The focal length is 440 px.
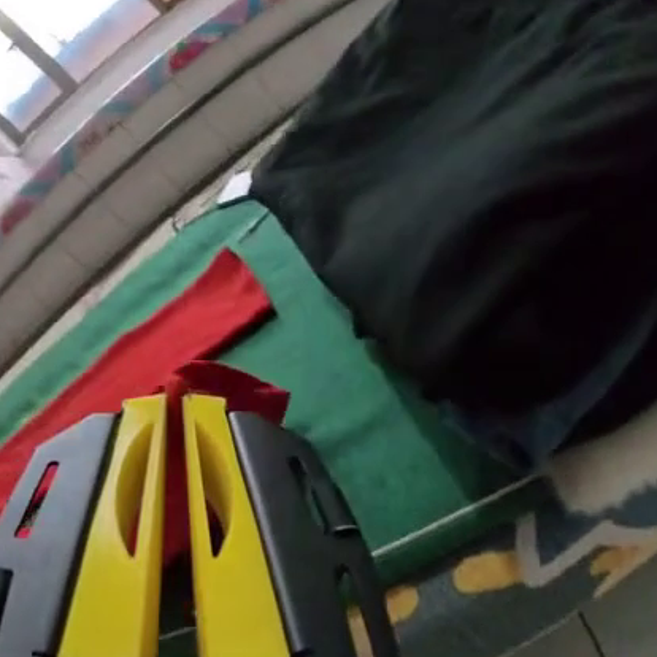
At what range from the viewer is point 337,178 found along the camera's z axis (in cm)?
33.6

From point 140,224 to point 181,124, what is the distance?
1.340ft

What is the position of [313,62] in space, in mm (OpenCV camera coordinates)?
(1, -957, 1503)

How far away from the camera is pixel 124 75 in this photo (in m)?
2.769

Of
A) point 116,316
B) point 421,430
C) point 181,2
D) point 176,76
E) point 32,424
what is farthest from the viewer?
point 181,2

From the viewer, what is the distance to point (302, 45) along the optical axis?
1.461 meters

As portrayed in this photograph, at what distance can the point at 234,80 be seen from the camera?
144.5 centimetres

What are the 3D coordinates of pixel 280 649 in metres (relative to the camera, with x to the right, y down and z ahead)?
(-0.004, 0.048, 0.056)

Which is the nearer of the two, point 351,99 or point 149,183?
point 351,99

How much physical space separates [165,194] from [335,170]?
4.609ft

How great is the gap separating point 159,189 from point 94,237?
0.314m

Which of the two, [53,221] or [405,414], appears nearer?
[405,414]

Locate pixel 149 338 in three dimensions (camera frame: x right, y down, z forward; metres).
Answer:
(-0.248, 0.010, 0.589)

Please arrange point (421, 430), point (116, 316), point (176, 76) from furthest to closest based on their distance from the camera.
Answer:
point (176, 76) → point (116, 316) → point (421, 430)

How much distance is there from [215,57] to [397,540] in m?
1.605

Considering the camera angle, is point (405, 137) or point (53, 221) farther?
point (53, 221)

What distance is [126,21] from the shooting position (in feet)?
8.922

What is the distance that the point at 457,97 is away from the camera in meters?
0.298

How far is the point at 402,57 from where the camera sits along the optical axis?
34.8cm

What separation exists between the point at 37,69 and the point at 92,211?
2292mm

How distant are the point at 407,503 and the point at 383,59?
34.5 cm

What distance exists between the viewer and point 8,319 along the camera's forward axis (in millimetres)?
1526

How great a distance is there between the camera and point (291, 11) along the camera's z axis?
139.4 centimetres
